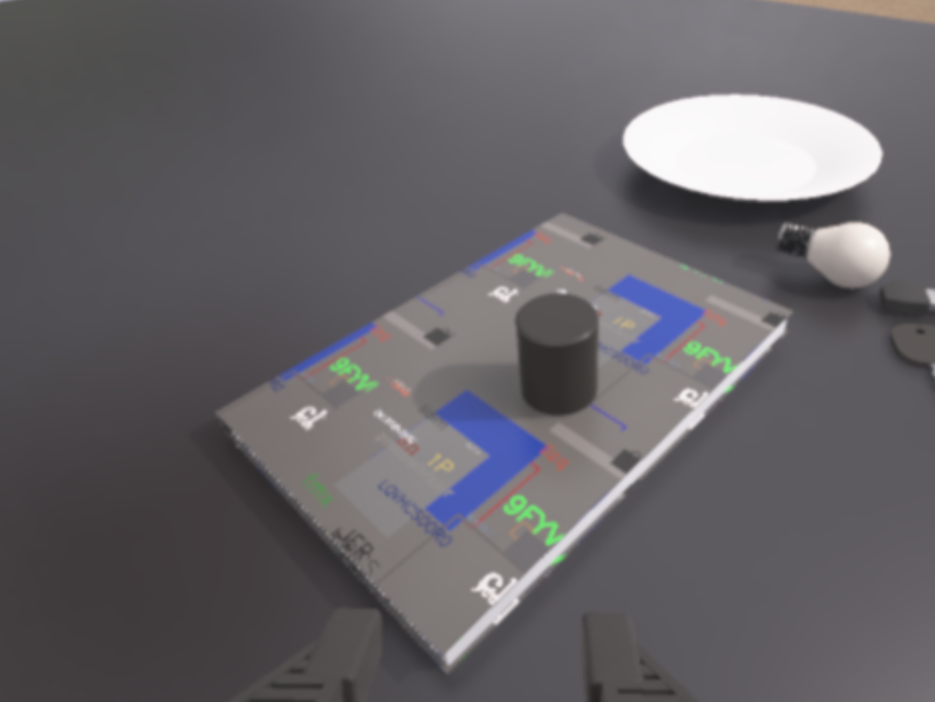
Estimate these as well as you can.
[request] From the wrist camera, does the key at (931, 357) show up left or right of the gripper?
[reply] Right, as far as I can tell.
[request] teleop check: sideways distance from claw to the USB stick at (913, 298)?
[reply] Probably 19.4 cm to the right.
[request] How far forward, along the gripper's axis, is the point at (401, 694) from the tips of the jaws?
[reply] 6.5 cm more.
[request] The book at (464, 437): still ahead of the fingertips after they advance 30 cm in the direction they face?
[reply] No
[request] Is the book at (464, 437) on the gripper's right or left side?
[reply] Pretty sure it's left.
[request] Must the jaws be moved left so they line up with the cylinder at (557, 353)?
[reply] No
